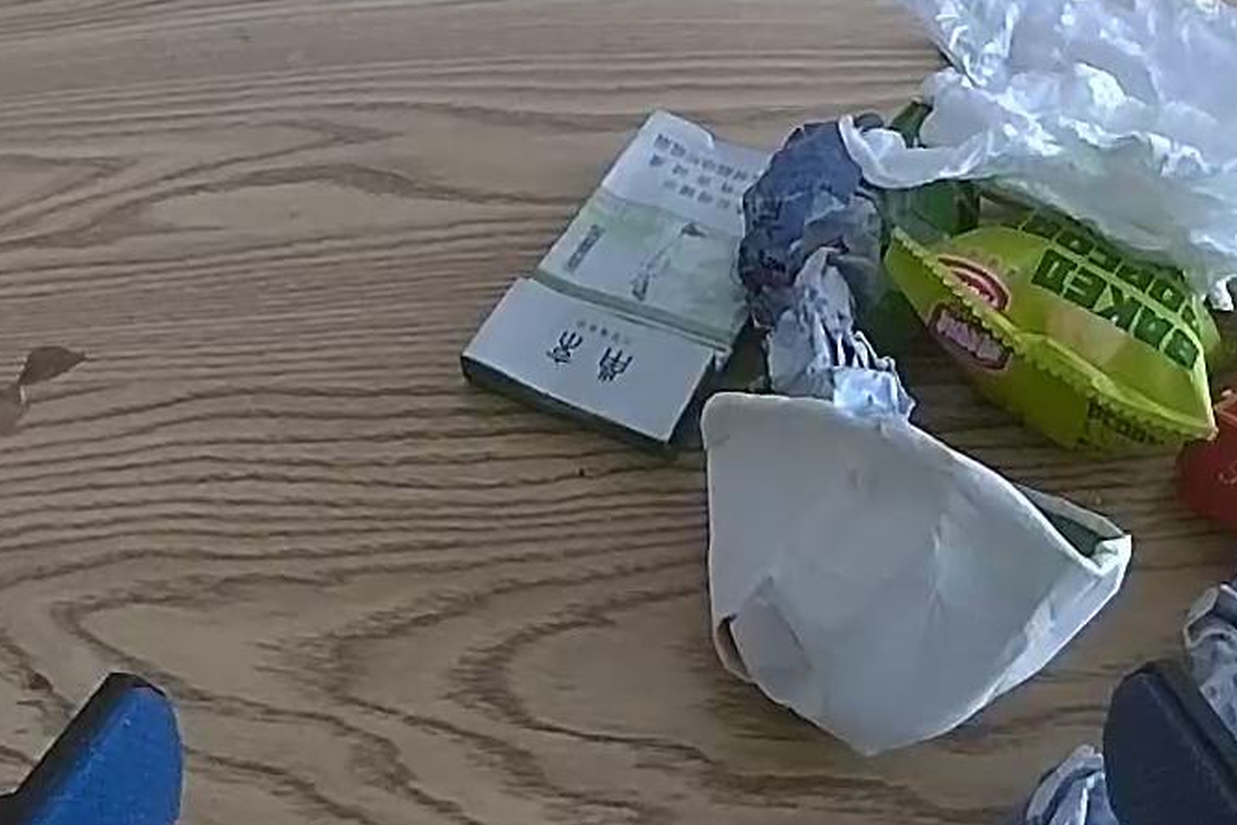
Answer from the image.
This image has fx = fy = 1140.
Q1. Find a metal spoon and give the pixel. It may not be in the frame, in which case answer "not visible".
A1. not visible

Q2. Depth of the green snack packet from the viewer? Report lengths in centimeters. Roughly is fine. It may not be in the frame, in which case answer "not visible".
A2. 23 cm.

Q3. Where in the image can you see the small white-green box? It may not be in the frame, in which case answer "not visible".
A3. (626, 316)

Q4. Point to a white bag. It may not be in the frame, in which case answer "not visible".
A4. (886, 573)

